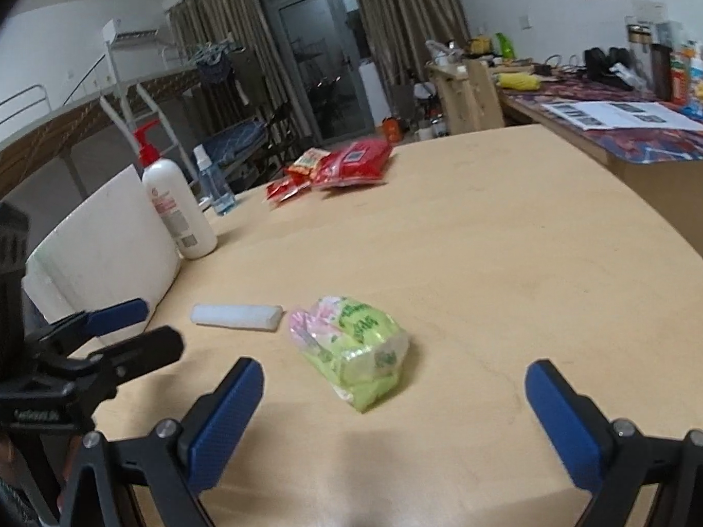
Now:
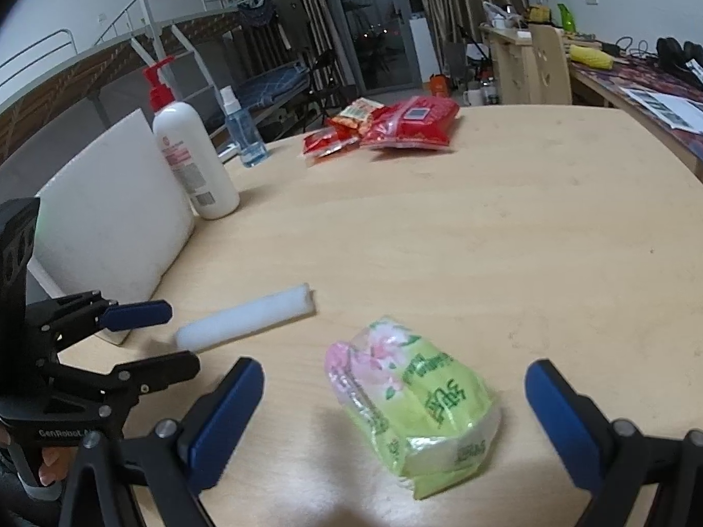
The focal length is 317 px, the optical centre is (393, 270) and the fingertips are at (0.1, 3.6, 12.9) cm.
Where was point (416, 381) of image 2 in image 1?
[346, 321]
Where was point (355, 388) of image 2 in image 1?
[309, 338]
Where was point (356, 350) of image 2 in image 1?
[309, 314]
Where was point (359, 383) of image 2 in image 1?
[312, 336]
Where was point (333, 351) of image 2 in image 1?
[293, 317]
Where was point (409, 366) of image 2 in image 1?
[342, 313]
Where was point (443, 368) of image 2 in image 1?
[363, 310]
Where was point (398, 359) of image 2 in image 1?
[335, 313]
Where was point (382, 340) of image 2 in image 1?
[326, 304]
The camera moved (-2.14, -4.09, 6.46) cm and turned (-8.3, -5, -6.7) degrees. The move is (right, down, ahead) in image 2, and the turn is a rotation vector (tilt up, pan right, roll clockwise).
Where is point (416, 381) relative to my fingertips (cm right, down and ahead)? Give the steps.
Match in image 1: (346, 321)
Lens distortion: small
Without the rotation = (346, 321) rotated by (8.3, 5, 6.7) degrees = (372, 270)
Parallax in y = 270 - 381 = -111 px
Pixels from centre = 270 - 270 = 0 px
Depth = (focal length * move down - pixels from centre * move ahead) / parallax = (317 * (-4.09) - 0 * 6.46) / (-111) = (-1296.53 - 0) / (-111) = -1296.53 / (-111) = 11.7 cm
Right of the camera: about 0.9 cm
Down from the camera: about 4.3 cm
From the fingertips = (right, down, depth) - fingertips = (0.9, 4.3, 11.7) - (0.1, 3.6, 12.9) = (0.8, 0.7, -1.2) cm
Between the fingers? yes
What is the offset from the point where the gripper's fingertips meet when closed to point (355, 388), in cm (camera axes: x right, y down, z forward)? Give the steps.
Match in image 1: (309, 338)
Lens distortion: small
Without the rotation = (309, 338) rotated by (8.3, 5, 6.7) degrees = (335, 282)
Parallax in y = 282 - 388 = -106 px
Pixels from centre = 282 - 270 = 12 px
Depth = (focal length * move down - pixels from centre * move ahead) / parallax = (317 * (-4.09) - 12 * 6.46) / (-106) = (-1296.53 - 77.52) / (-106) = -1374.05 / (-106) = 13.0 cm
Right of the camera: about -1.7 cm
Down from the camera: about 5.2 cm
From the fingertips = (right, down, depth) - fingertips = (-1.7, 5.2, 13.0) - (0.1, 3.6, 12.9) = (-1.8, 1.6, 0.1) cm
Between the fingers? maybe
